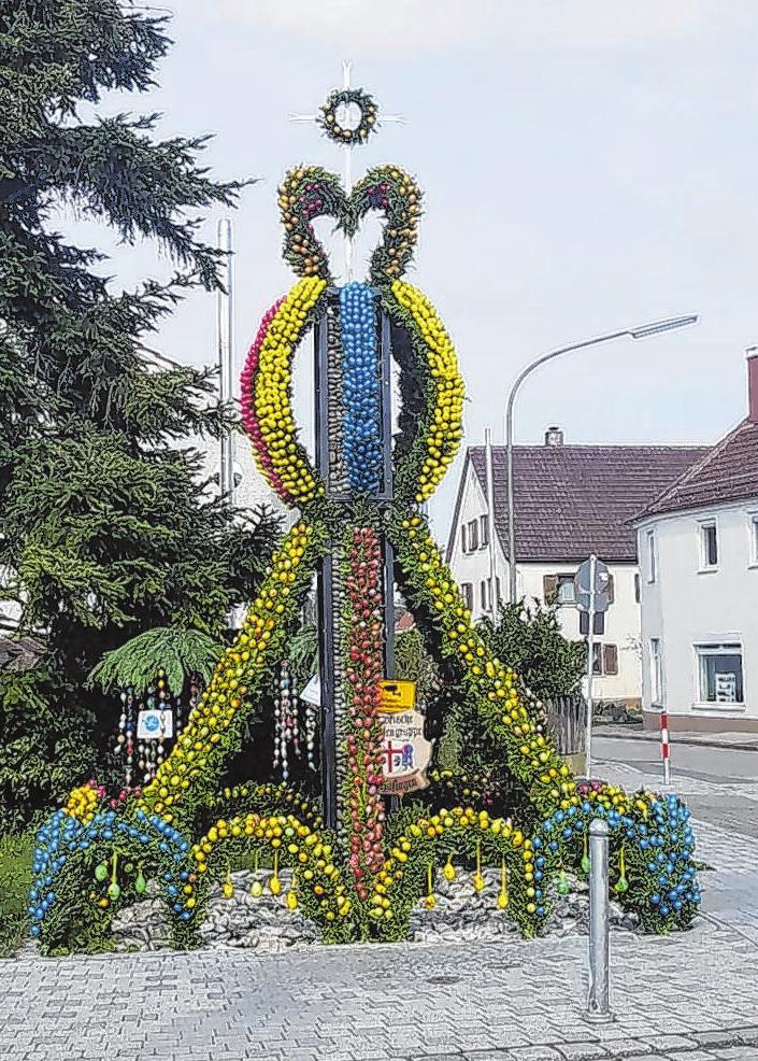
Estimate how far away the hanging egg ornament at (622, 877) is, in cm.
982.8
